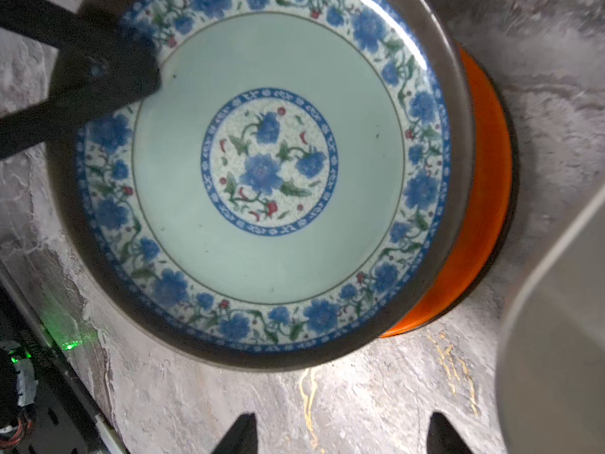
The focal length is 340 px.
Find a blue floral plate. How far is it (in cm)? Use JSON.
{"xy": [268, 194], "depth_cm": 13.5}
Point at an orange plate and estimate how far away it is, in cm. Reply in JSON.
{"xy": [489, 202], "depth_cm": 14.8}
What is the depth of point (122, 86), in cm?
11.9
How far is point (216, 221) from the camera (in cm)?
13.5
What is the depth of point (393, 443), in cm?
18.2
